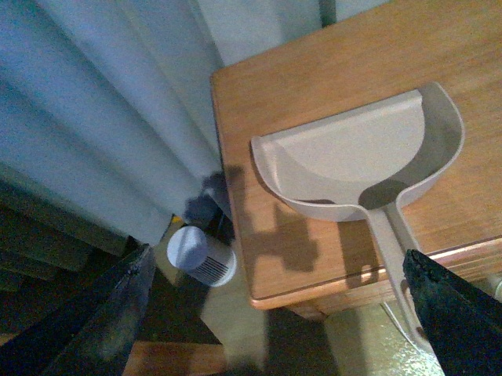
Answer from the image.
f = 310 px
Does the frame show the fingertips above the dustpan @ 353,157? No.
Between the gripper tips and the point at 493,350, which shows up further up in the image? The gripper tips.
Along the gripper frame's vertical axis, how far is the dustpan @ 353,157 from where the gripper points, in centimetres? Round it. down by 9
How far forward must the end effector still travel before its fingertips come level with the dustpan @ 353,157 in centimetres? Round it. 28
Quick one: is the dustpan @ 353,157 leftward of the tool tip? No.
